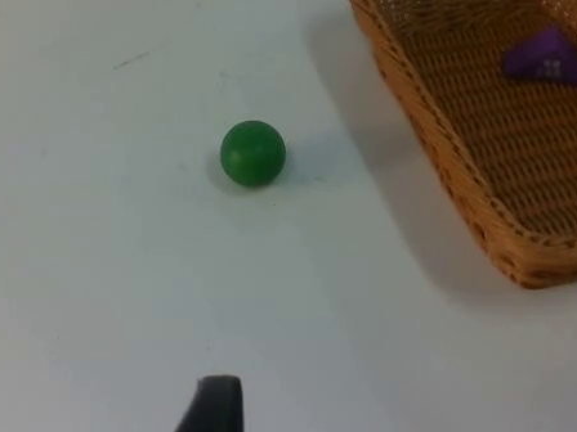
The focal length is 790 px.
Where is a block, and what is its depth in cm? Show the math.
Location: (546, 57)
Edges: (543, 80), (548, 26)
Size in pixels = sqrt((548 - 543)**2 + (80 - 26)**2) = 54 px
True size ~ 4.0 cm
Depth = focal length * true size / size in pixels = 790 * 4.0 / 54 = 58.5 cm
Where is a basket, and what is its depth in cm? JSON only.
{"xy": [426, 130], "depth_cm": 50.0}
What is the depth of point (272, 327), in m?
0.465
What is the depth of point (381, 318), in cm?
46.9
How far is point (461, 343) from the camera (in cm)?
45.8
